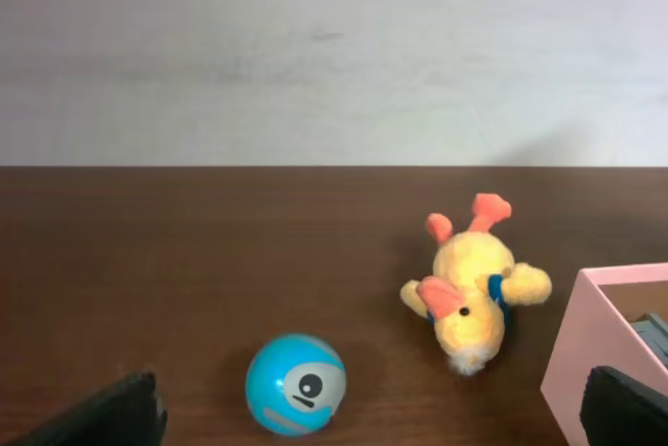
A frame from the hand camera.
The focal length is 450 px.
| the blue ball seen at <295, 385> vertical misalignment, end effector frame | Down: 10.5 cm. |
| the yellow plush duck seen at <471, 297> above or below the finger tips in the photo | Above. |
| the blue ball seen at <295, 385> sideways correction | Left: 4.4 cm. |
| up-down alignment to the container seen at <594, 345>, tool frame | Down: 8.3 cm. |
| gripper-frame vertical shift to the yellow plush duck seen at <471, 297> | Down: 10.4 cm. |
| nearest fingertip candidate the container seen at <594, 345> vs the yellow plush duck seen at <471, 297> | The container. |
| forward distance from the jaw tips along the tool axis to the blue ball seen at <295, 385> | 10.9 cm. |
